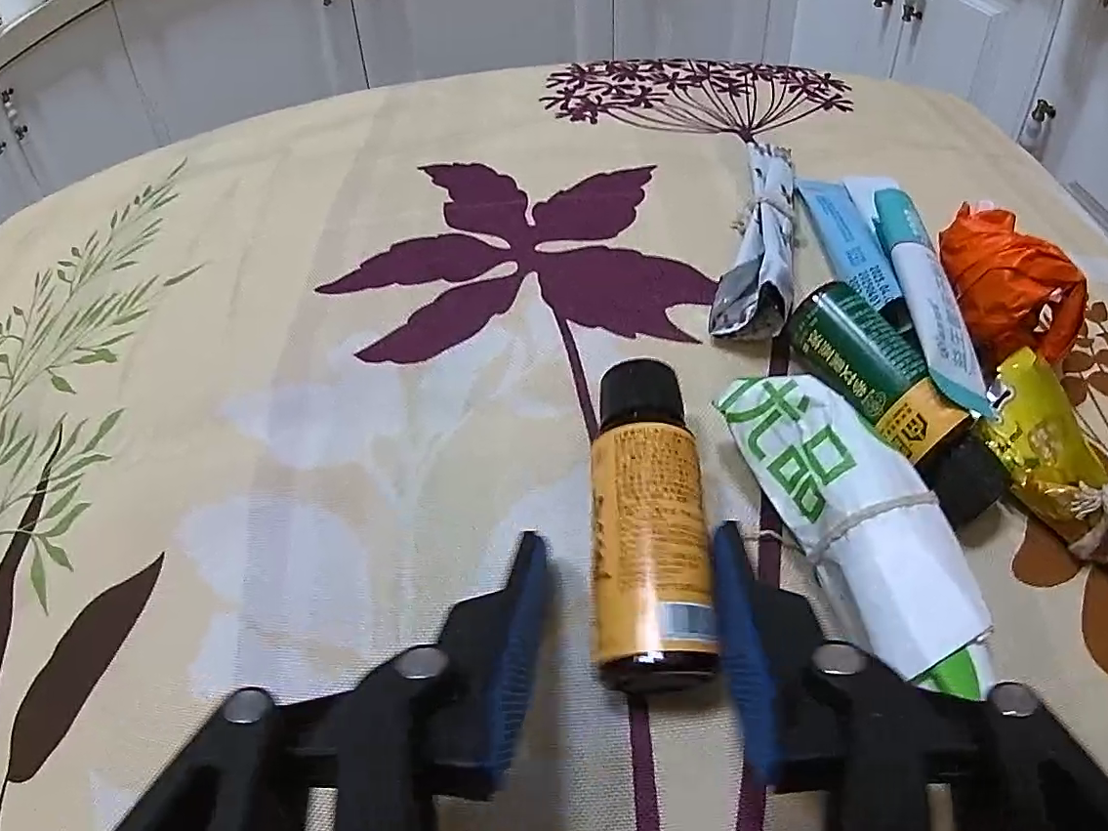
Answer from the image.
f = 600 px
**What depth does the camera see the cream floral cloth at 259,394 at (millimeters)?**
154 millimeters

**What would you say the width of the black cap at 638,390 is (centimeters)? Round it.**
2 centimeters

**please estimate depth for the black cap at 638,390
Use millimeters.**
133 millimeters

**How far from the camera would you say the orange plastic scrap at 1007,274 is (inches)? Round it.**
6 inches

